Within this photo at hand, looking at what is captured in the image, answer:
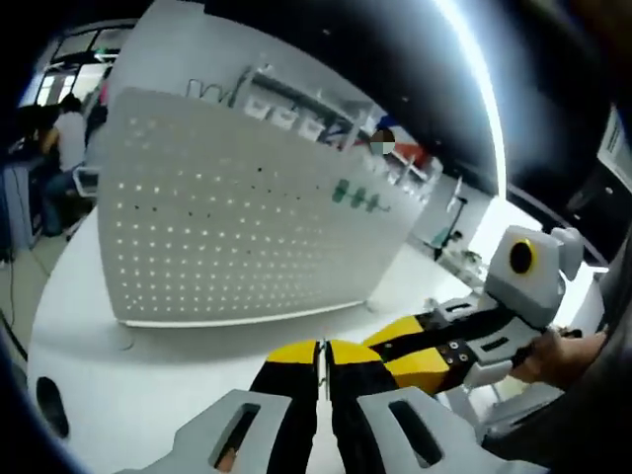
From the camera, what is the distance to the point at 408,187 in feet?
13.04

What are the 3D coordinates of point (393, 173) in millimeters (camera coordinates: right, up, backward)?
(1355, 1232, -3497)

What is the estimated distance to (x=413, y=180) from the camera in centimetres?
395.4

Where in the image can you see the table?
(149, 374)

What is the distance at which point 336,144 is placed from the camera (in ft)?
8.45

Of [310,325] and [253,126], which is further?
[310,325]

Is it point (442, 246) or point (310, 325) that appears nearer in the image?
point (310, 325)

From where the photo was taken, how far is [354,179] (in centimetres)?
36.7

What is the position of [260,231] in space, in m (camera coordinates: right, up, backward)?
(-0.090, 0.015, -0.316)

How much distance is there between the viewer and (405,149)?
3.78m

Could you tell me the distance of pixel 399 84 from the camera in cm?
226.3

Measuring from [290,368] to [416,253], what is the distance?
1.91 meters

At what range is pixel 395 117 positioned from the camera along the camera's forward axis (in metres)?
3.20

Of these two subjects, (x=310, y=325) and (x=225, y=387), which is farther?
(x=310, y=325)

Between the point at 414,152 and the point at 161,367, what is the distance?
4.86 meters

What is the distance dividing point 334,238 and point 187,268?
0.28 metres

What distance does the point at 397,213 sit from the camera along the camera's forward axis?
514 millimetres

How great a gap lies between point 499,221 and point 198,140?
5721 mm
